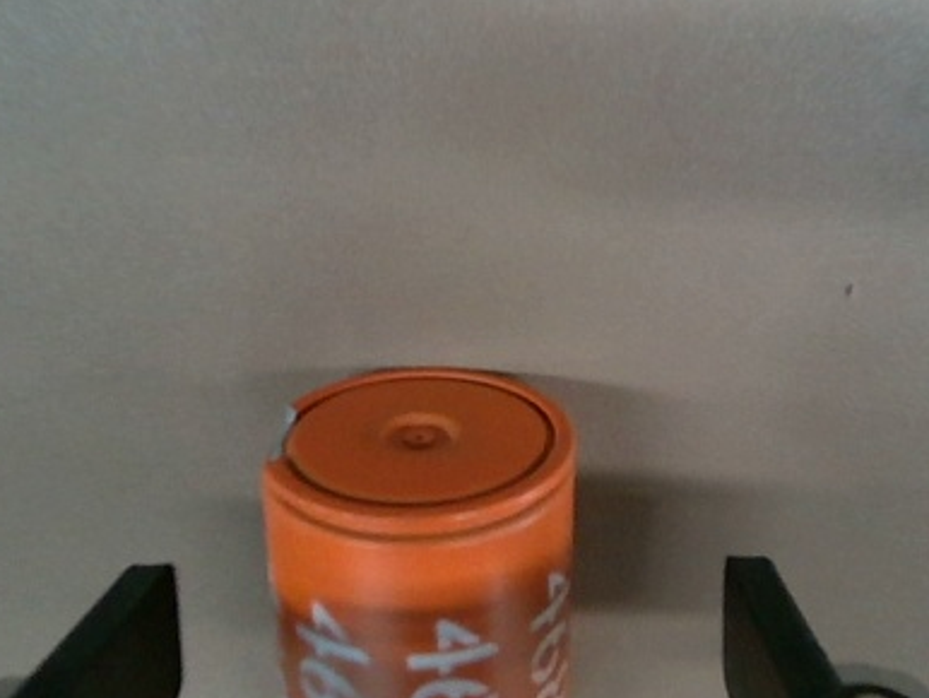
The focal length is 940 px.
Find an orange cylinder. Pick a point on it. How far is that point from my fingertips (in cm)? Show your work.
Where the fingertips would meet: at (456, 582), depth ≈ 16.4 cm
Orange cylinder: at (419, 482), depth ≈ 12.9 cm
Ahead = object depth - fingertip depth = 12.9 - 16.4 = -3.5 cm
Right of the fingertips ≈ -0.3 cm
Down from the fingertips ≈ -2.7 cm
Total distance = √(ahead² + right² + down²) = √((-3.5)² + (-0.3)² + (-2.7)²) = 4.4 cm
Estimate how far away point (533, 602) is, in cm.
12.9
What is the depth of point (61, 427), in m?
0.16
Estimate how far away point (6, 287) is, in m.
0.15
